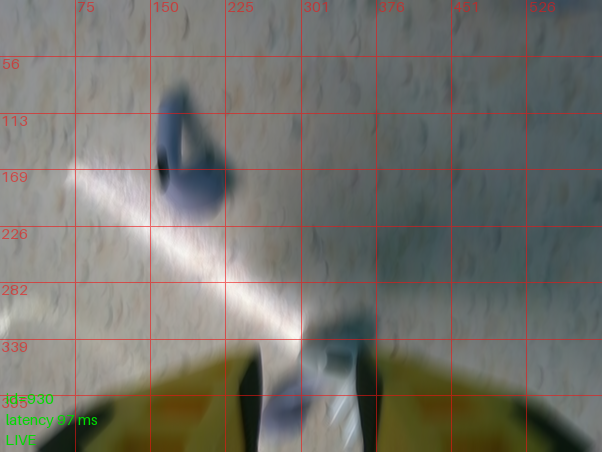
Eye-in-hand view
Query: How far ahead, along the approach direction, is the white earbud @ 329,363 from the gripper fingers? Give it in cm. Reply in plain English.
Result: I'd say 1.4 cm.
